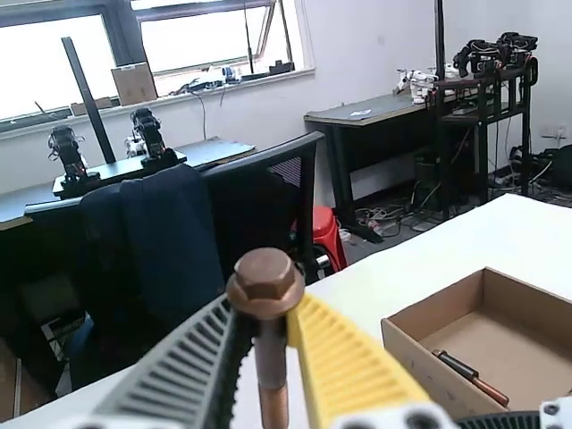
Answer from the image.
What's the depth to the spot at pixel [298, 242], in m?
approx. 1.06 metres
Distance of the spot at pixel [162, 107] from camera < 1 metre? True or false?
false
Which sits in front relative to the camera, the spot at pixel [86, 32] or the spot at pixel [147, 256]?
the spot at pixel [147, 256]
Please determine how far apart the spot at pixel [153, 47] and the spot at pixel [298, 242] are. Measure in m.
approx. 1.73 metres
